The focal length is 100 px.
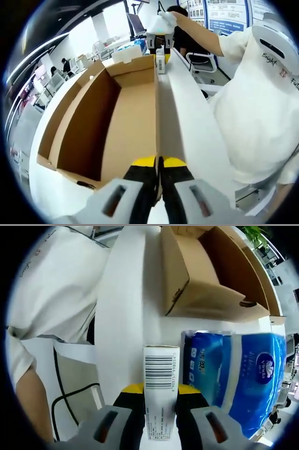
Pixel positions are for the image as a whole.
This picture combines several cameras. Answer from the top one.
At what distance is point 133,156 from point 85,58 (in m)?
4.23

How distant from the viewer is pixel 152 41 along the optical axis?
0.872ft

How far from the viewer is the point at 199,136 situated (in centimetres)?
17.1

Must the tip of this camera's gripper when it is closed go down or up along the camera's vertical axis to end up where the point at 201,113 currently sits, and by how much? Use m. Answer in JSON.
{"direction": "up", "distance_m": 0.050}

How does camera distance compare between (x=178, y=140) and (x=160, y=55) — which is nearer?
(x=178, y=140)

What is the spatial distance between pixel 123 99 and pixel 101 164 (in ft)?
0.59

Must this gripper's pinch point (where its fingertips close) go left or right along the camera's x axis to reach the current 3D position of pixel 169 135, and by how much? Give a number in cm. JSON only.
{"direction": "right", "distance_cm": 2.8}

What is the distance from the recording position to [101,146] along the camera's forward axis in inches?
7.24

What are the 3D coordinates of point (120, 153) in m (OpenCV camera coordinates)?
(-0.070, 0.078, 0.170)

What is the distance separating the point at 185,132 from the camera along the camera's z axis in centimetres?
18.2

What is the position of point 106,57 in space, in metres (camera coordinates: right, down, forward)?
(-1.290, -1.440, 2.000)

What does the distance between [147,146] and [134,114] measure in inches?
3.42

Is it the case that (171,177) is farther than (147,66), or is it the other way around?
(147,66)

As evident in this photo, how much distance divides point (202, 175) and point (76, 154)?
0.730 feet

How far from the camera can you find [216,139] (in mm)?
160

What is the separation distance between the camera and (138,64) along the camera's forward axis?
0.817 feet

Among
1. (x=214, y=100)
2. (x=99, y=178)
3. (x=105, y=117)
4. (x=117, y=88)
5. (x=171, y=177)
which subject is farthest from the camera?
(x=117, y=88)

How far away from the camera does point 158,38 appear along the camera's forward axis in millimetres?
275

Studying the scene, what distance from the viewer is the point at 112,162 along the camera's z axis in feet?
0.52

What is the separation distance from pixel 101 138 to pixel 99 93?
116mm

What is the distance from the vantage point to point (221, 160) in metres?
0.13

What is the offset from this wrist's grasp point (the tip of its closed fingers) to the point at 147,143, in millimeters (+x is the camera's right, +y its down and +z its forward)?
(-15, 7, 51)

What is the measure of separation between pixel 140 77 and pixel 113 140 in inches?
7.68

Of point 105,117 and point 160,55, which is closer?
point 105,117

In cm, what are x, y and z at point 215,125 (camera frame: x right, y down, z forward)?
(12.4, 2.5, 17.8)

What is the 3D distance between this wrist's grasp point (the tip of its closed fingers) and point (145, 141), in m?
0.06

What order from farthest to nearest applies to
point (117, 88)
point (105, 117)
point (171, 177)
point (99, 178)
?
point (117, 88)
point (105, 117)
point (99, 178)
point (171, 177)
